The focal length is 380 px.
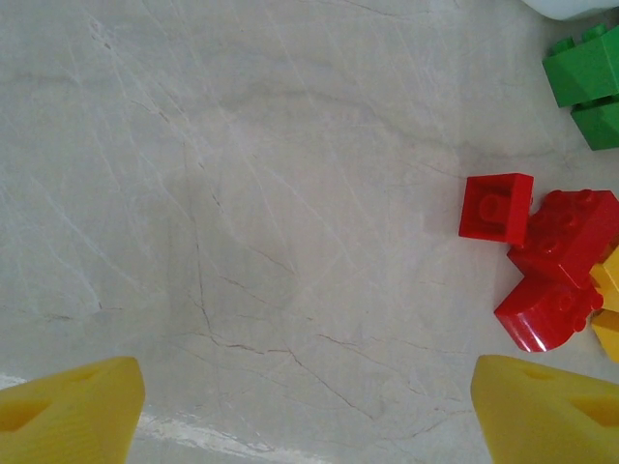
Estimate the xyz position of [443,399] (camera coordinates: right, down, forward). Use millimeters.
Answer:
(75, 90, 203)

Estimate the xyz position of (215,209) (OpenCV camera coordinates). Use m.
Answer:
(-0.037, -0.010, 0.160)

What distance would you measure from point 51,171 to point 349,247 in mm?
126

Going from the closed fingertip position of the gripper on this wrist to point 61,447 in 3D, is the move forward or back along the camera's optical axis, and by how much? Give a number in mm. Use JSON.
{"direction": "back", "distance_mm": 29}

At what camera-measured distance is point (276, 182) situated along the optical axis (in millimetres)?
167

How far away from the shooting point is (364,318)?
7.28 inches

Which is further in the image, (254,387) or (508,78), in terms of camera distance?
(508,78)

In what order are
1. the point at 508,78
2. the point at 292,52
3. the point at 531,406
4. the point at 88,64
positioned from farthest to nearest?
1. the point at 508,78
2. the point at 292,52
3. the point at 88,64
4. the point at 531,406

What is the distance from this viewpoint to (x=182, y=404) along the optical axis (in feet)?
0.53

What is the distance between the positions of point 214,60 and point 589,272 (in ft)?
0.70

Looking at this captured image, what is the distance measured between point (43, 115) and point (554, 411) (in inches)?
6.90

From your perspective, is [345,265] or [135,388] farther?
[345,265]

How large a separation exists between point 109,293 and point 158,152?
60 millimetres

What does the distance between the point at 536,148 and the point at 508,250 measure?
0.06 meters

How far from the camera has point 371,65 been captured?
17.7 centimetres

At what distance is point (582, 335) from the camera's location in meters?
0.23

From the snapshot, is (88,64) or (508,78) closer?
(88,64)

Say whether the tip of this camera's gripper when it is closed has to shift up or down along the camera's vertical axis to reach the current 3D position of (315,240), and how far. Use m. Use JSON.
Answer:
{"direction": "up", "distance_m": 0.032}

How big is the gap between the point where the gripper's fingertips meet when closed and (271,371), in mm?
86

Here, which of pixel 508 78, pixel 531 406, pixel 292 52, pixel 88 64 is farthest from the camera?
pixel 508 78

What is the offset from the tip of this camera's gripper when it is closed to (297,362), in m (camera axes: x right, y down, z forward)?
(-0.004, 0.025, 0.084)

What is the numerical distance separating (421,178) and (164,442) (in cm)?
16.8

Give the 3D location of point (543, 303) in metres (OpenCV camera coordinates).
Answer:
(0.124, 0.036, 0.195)

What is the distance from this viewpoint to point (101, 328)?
5.92 inches

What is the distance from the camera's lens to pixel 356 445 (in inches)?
7.44

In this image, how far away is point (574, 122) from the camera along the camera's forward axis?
8.53 inches

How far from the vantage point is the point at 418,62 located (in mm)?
184
